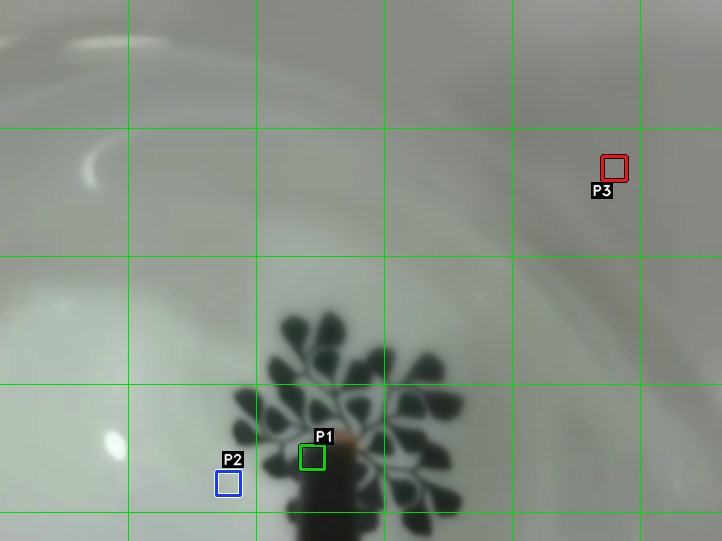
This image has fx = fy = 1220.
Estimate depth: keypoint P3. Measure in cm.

about 17.6 cm

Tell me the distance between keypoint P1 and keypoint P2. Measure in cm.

about 4.4 cm

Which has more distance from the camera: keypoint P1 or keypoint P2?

keypoint P2

